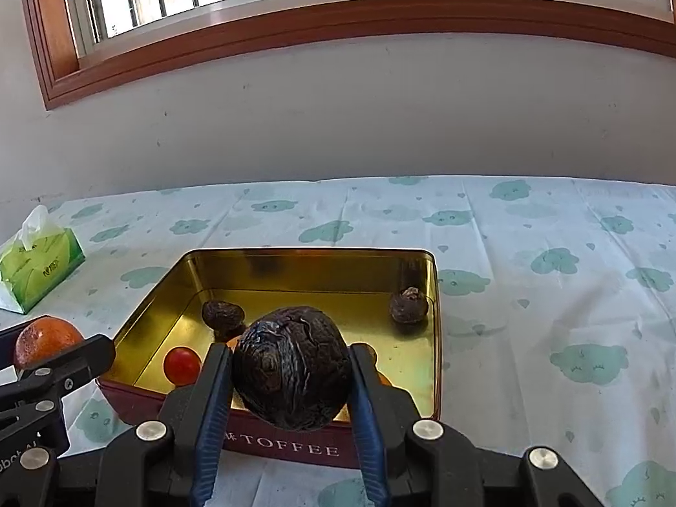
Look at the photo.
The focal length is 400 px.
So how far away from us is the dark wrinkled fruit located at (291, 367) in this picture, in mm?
Roughly 104 mm.

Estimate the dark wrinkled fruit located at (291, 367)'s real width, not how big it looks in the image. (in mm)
Roughly 34 mm.

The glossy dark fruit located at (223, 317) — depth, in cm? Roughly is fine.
Roughly 34 cm.

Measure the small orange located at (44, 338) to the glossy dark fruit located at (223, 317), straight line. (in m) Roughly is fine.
Roughly 0.18 m.

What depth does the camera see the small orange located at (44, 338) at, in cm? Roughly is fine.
Roughly 16 cm.

